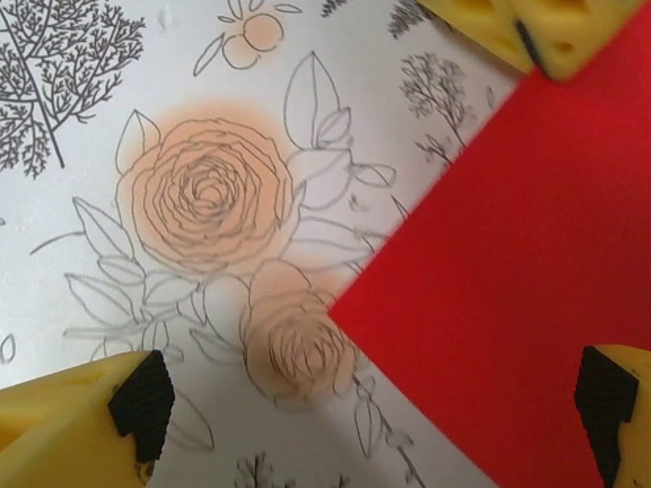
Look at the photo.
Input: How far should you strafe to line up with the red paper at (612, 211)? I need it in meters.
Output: 0.061 m right, approximately.
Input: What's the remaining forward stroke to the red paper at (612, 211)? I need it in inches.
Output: Roughly 1.8 in.
